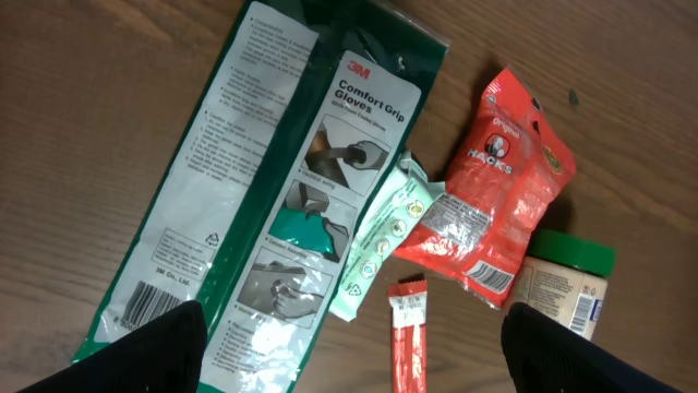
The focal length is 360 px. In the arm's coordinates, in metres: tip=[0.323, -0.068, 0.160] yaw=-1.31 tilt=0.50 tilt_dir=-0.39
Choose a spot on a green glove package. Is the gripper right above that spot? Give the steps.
Green glove package: pixel (319, 86)
Going straight down, the gripper lands at: (282, 235)
Offset right in the image: about 0.025 m
Offset up in the image: about 0.097 m
Image right, in the arm's axes = (cos(yaw), sin(yaw)) = (cos(-1.31), sin(-1.31)) = (0.258, -0.966)
Image up, in the arm's axes = (-sin(yaw), cos(yaw)) = (0.966, 0.258)
Move = offset right * image right + offset up * image up = 0.025 * (0.258, -0.966) + 0.097 * (0.966, 0.258) = (0.100, 0.001) m
Goal = tip + move = (0.323, -0.068) + (0.100, 0.001) = (0.423, -0.067) m
Distance to move = sqrt(0.100^2 + 0.001^2) = 0.100 m
Lined up (within 0.02 m)? 0.100 >= 0.02, so no
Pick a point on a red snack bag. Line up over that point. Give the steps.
Red snack bag: pixel (513, 168)
Going straight down, the gripper lands at: (282, 235)
Offset right in the image: about 0.168 m
Offset up in the image: about 0.045 m
Image right, in the arm's axes = (cos(yaw), sin(yaw)) = (cos(-1.31), sin(-1.31)) = (0.258, -0.966)
Image up, in the arm's axes = (-sin(yaw), cos(yaw)) = (0.966, 0.258)
Move = offset right * image right + offset up * image up = 0.168 * (0.258, -0.966) + 0.045 * (0.966, 0.258) = (0.087, -0.151) m
Goal = tip + move = (0.323, -0.068) + (0.087, -0.151) = (0.410, -0.219) m
Distance to move = sqrt(0.087^2 + (-0.151)^2) = 0.174 m
Lined up to begin with (within 0.02 m)? 0.174 >= 0.02, so no
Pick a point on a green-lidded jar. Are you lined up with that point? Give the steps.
Green-lidded jar: pixel (561, 284)
Going straight down, the gripper lands at: (282, 235)
Offset right in the image: about 0.203 m
Offset up in the image: about -0.042 m
Image right, in the arm's axes = (cos(yaw), sin(yaw)) = (cos(-1.31), sin(-1.31)) = (0.258, -0.966)
Image up, in the arm's axes = (-sin(yaw), cos(yaw)) = (0.966, 0.258)
Move = offset right * image right + offset up * image up = 0.203 * (0.258, -0.966) + (-0.042) * (0.966, 0.258) = (0.012, -0.207) m
Goal = tip + move = (0.323, -0.068) + (0.012, -0.207) = (0.335, -0.275) m
Distance to move = sqrt(0.012^2 + (-0.207)^2) = 0.207 m
Lined up (within 0.02 m)? 0.207 >= 0.02, so no
